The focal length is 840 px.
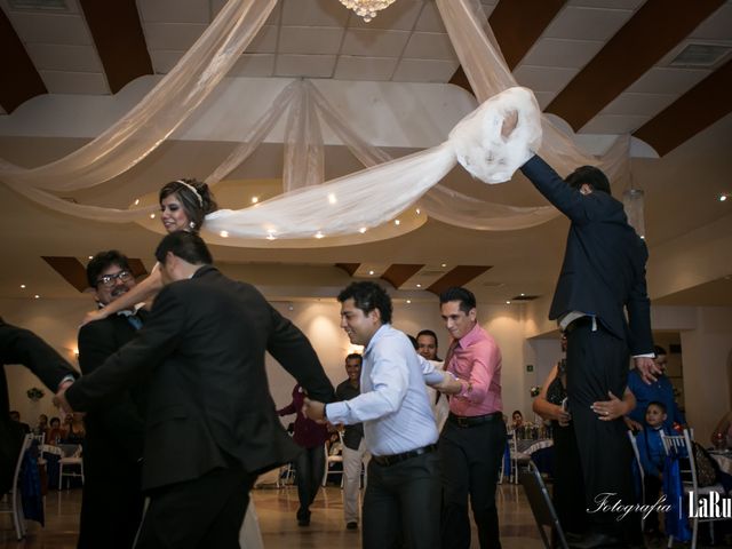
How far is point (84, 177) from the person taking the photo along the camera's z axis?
4809mm

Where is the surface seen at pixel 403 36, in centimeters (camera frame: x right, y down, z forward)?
(27, -174, 613)

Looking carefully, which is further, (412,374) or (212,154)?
(212,154)

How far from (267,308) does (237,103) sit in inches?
149

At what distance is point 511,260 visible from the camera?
13188 mm

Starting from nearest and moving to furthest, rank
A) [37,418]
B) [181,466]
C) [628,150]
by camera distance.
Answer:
[181,466] < [628,150] < [37,418]

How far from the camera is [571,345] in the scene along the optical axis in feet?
10.5

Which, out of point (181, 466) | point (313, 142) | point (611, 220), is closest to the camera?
point (181, 466)

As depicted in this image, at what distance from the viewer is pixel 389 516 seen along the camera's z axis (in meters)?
3.47

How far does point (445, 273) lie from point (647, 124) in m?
8.52

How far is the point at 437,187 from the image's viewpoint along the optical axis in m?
5.75

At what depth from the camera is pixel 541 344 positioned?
18844 mm

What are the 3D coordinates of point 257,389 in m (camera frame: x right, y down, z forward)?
(-0.35, 0.37, 2.71)

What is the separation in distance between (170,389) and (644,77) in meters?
5.24

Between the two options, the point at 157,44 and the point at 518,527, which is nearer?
the point at 157,44

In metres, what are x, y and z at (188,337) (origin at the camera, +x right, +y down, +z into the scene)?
(-0.55, 0.20, 2.60)

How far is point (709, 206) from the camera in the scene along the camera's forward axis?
10.1m

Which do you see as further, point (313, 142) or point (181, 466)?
point (313, 142)

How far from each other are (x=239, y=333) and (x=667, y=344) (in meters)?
20.2

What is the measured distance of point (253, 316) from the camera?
9.18ft

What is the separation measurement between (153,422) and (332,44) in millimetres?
4220

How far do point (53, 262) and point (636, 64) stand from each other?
1023 cm

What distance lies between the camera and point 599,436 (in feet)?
10.1
